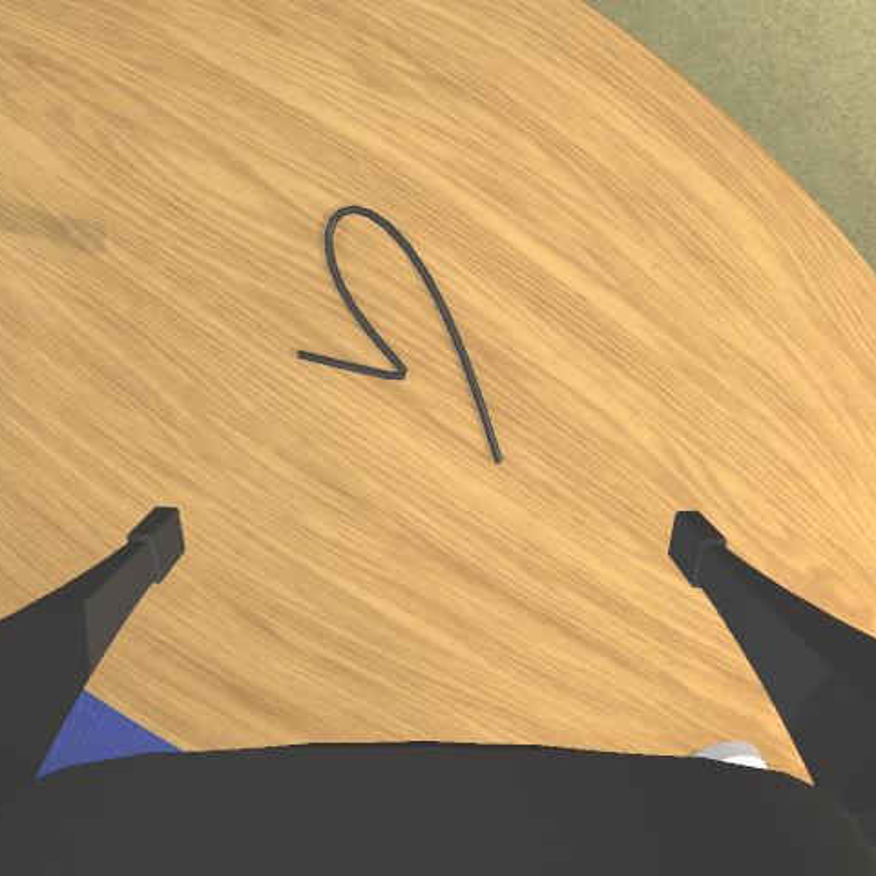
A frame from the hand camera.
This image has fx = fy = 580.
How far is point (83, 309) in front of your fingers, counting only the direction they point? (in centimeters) Along where the gripper points, the separation between its tips and point (83, 309) is 17.5 centimetres.
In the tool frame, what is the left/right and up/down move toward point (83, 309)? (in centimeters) For the TCP to aim directly at point (83, 309), the required in-plane correction is 18.9 centimetres to the left and 4.0 centimetres up.
